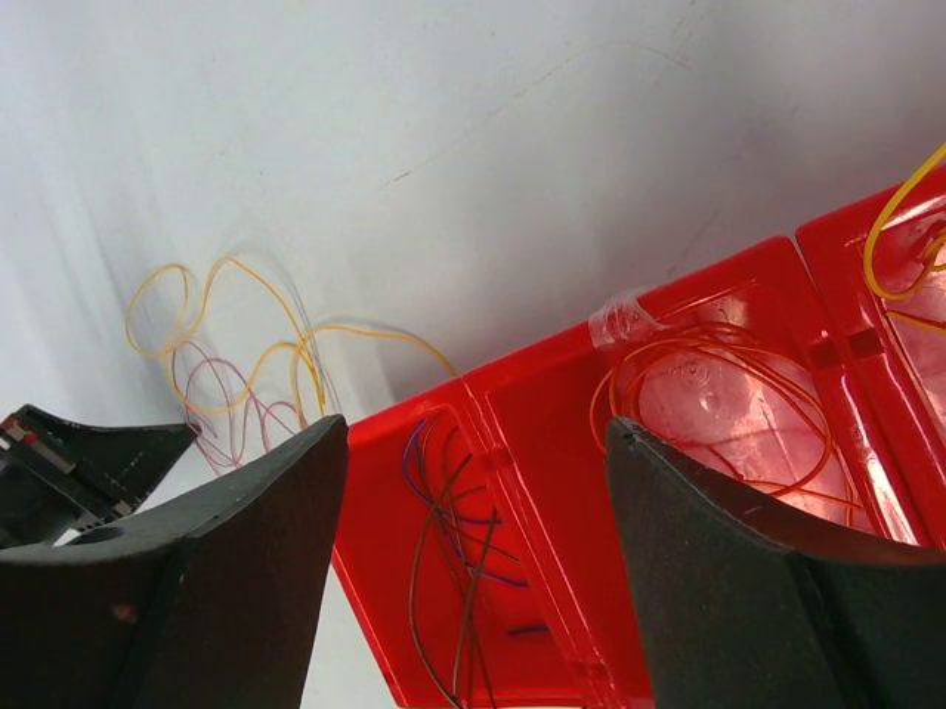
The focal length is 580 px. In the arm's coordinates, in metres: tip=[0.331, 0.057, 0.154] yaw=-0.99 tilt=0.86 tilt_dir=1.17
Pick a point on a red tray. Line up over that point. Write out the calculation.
Red tray: pixel (897, 358)
Where the gripper would land: (577, 374)
Offset right in the image ~ 0.090 m
Offset up in the image ~ 0.016 m
Image right, in the arm's axes = (cos(yaw), sin(yaw)) = (cos(-0.99), sin(-0.99)) = (0.549, -0.836)
Image up, in the arm's axes = (-sin(yaw), cos(yaw)) = (0.836, 0.549)
Move = offset right * image right + offset up * image up = 0.090 * (0.549, -0.836) + 0.016 * (0.836, 0.549) = (0.063, -0.066) m
Target = tip + move = (0.331, 0.057) + (0.063, -0.066) = (0.394, -0.009) m
Distance to move = sqrt(0.063**2 + (-0.066)**2) = 0.091 m
Lined up before the move (within 0.02 m)? 0.091 >= 0.02, so no
